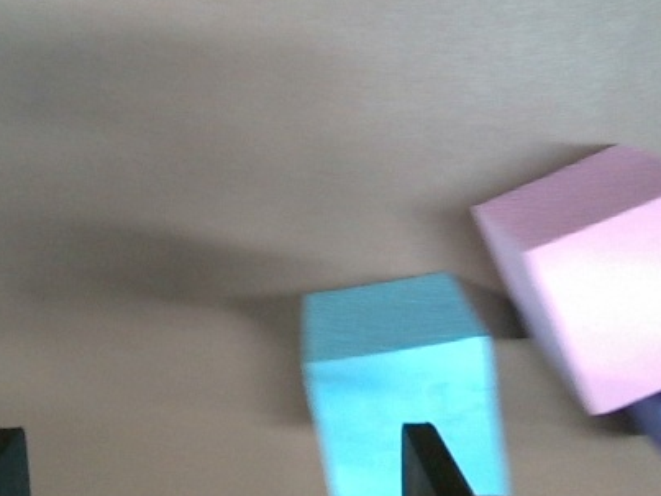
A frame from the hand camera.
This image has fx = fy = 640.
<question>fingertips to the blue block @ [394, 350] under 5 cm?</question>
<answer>no</answer>
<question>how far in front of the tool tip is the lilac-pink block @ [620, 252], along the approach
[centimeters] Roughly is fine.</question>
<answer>Around 4 cm forward.</answer>
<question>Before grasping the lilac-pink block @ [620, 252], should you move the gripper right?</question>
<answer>yes</answer>
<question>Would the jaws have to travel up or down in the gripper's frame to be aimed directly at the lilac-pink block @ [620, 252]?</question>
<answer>Move up.</answer>
